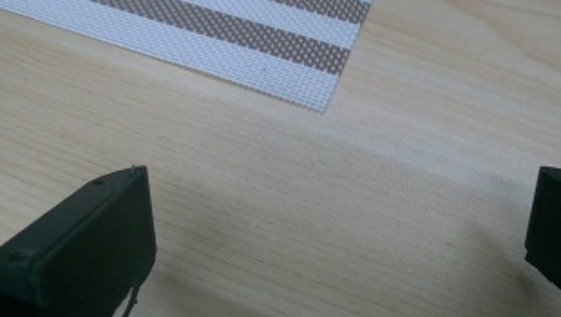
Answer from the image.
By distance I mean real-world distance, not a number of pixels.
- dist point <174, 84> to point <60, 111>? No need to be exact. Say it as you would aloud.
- four centimetres
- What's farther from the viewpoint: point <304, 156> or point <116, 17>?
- point <116, 17>
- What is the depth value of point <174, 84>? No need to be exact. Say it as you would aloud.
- thirteen centimetres
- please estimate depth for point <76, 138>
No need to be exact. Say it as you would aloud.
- twelve centimetres
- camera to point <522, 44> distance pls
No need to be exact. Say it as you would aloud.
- thirteen centimetres
